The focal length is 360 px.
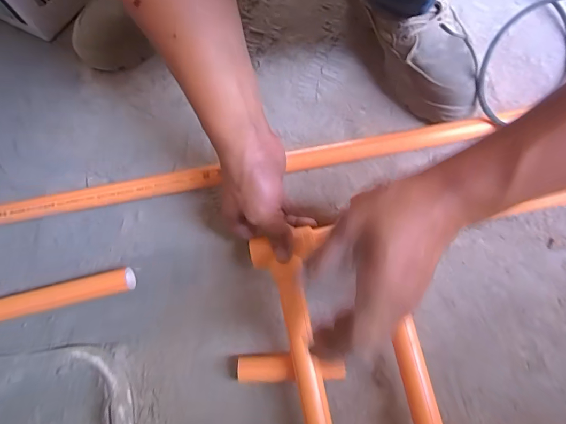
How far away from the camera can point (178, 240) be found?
1.440 ft

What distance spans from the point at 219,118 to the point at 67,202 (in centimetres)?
23.7

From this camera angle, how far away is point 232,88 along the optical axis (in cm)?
31.4

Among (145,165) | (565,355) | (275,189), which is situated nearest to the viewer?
(275,189)

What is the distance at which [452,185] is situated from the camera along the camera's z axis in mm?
238

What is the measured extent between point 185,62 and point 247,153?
0.291 feet

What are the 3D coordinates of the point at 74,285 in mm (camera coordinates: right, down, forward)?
(-239, 84, 424)

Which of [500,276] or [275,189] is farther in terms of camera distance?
[500,276]

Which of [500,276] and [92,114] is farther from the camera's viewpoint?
[92,114]

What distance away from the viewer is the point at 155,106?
1.686 feet

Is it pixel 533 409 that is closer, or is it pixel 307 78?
pixel 533 409

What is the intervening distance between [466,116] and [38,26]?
1.966 ft

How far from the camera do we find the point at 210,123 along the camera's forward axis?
12.73 inches

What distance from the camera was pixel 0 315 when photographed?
16.64 inches

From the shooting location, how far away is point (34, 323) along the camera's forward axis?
1.361 ft

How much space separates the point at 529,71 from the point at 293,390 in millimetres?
509

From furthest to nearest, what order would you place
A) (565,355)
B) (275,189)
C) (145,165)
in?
(145,165)
(565,355)
(275,189)

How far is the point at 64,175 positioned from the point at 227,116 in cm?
27.4

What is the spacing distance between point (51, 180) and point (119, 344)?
0.223m

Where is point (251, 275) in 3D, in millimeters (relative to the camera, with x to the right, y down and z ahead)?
(-36, 73, 421)

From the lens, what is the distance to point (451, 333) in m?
0.391

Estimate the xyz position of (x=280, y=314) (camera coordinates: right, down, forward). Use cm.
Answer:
(-0.3, 11.3, 40.4)

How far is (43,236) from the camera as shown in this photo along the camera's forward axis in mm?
451
